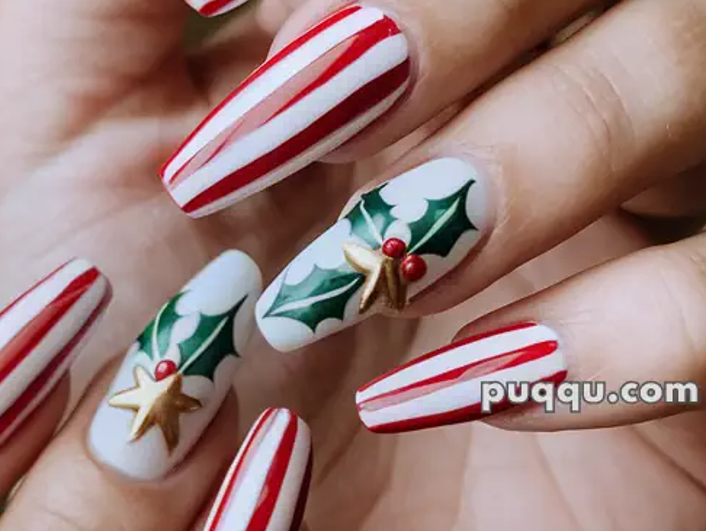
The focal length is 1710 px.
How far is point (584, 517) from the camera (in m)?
0.196
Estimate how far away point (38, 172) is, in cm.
21.1
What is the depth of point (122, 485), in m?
0.172
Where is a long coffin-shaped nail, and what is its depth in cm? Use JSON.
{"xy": [292, 109], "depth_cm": 16.3}
